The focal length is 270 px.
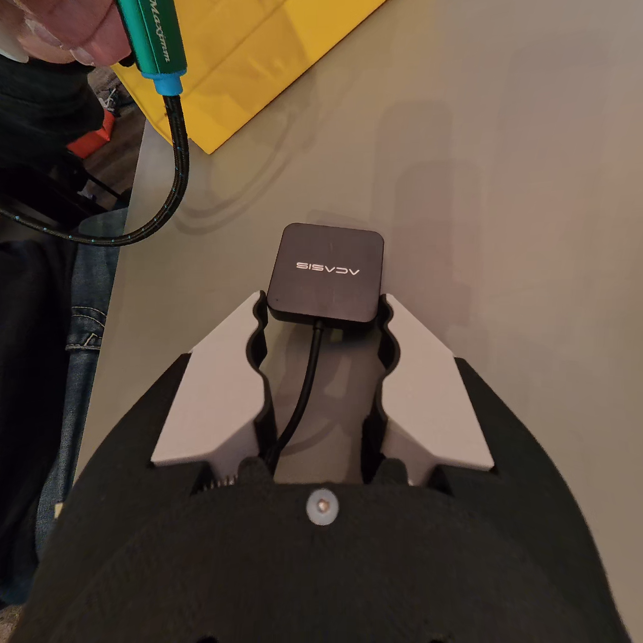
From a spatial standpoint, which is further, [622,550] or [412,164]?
[412,164]

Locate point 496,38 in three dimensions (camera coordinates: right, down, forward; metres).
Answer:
(0.120, -0.194, 0.185)

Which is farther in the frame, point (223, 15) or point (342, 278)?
point (223, 15)

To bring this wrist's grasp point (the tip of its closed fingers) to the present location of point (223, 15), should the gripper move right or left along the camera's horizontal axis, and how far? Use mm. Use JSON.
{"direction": "left", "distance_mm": 75}

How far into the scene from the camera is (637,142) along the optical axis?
131mm

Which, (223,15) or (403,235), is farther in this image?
(223,15)

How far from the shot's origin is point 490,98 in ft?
0.57

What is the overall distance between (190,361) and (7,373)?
0.793 ft

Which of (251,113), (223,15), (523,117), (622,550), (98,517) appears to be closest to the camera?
(98,517)

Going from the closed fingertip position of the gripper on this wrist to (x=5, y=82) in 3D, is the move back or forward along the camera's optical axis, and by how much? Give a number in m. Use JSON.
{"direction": "forward", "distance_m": 0.041}

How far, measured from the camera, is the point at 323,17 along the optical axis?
0.23 meters

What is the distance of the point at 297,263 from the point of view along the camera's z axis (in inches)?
5.90

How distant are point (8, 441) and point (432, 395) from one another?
317 millimetres

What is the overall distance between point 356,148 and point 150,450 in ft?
0.75

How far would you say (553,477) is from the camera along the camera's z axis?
5.8 centimetres

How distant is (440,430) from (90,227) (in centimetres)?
44.2

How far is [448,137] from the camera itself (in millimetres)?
176

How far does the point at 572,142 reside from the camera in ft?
0.47

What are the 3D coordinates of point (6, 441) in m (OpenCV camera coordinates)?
(-0.245, 0.093, 0.210)

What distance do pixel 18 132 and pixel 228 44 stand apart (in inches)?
7.91

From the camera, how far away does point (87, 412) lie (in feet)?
0.85

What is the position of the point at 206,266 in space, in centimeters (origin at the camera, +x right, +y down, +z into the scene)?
(-10.0, -4.8, 23.6)

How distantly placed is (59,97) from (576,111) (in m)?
0.36

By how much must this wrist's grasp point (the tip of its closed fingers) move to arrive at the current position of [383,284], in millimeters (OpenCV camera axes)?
(37, -8, 11)

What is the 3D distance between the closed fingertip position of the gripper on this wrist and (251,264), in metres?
0.09

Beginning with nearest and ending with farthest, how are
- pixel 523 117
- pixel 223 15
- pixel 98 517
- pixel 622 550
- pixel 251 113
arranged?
pixel 98 517 < pixel 622 550 < pixel 523 117 < pixel 223 15 < pixel 251 113

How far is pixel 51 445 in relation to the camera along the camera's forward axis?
247 millimetres
